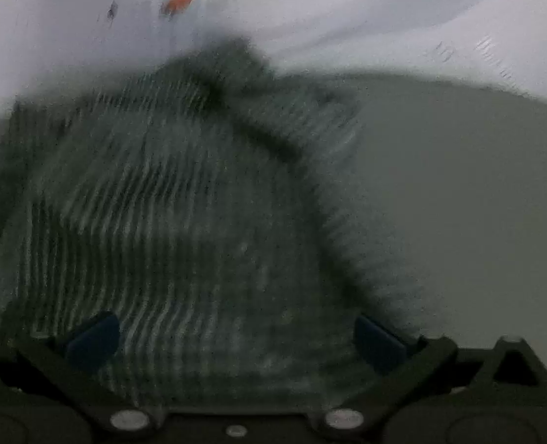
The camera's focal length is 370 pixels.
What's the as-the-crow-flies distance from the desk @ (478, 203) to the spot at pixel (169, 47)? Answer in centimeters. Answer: roughly 49.4 cm
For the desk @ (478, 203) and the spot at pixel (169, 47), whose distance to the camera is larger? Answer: The spot at pixel (169, 47) is further away.
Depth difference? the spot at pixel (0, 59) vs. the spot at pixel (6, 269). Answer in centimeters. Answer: It's 31.2 cm deeper.
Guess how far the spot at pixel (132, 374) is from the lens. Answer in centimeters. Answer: Roughly 19.1 cm.
